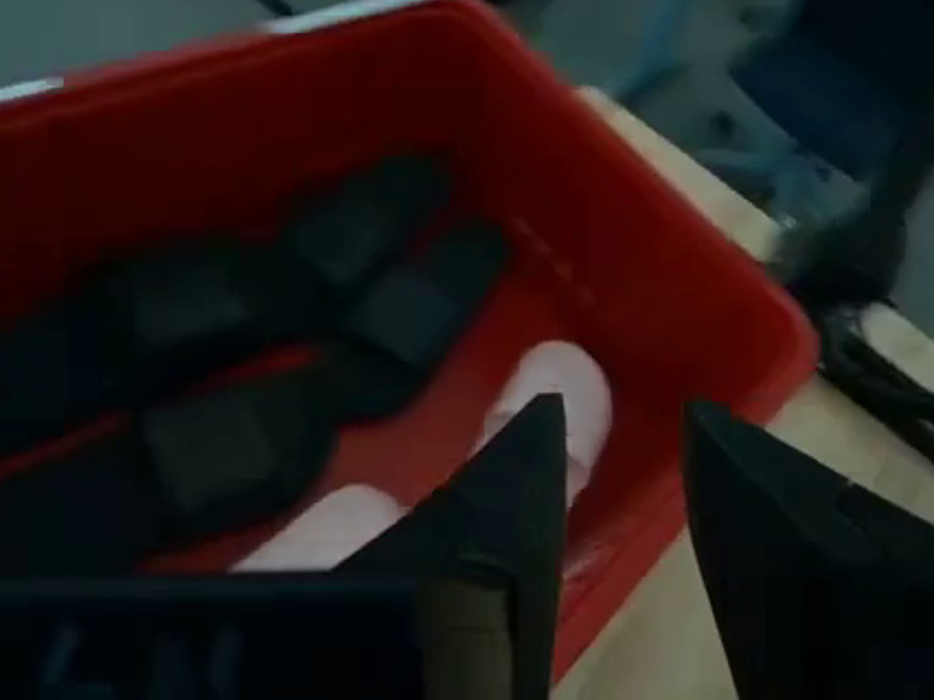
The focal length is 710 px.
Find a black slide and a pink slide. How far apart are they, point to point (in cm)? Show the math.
Black slide: pixel (176, 312), depth ≈ 49.3 cm
Pink slide: pixel (358, 512), depth ≈ 51.6 cm
Gap across the image ≈ 18.9 cm
Depth gap = 51.6 - 49.3 = 2.3 cm
Straight-line distance = sqrt(gap across the image^2 + depth gap^2) = sqrt(18.9^2 + 2.3^2) = 19.0 cm
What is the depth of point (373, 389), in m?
0.581
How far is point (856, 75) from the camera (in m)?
2.108
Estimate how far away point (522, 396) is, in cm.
62.3
